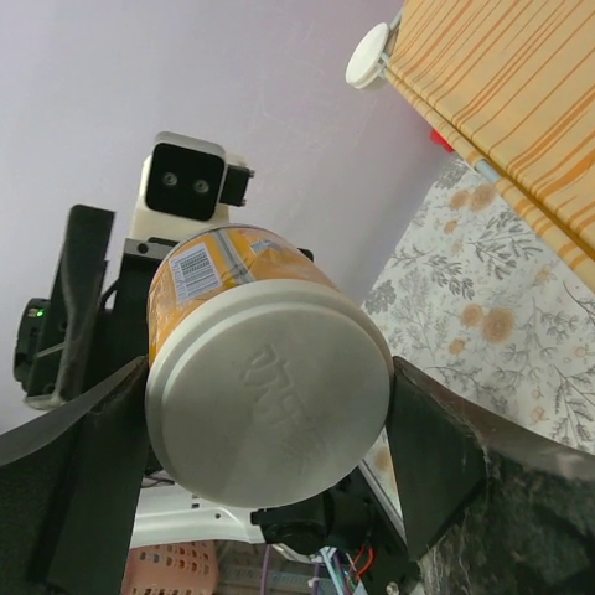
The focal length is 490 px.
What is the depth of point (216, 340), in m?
0.111
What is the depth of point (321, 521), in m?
0.501
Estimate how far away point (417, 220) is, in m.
0.706
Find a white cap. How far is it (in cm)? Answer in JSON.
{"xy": [267, 399], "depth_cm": 11.9}
